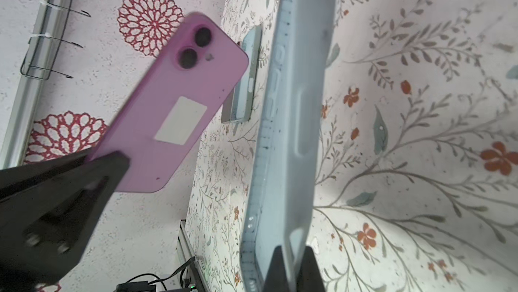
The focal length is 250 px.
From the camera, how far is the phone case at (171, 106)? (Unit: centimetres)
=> Approximately 19.3cm
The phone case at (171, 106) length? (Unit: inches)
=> Approximately 4.8in
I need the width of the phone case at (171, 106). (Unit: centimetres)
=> Approximately 6.6cm
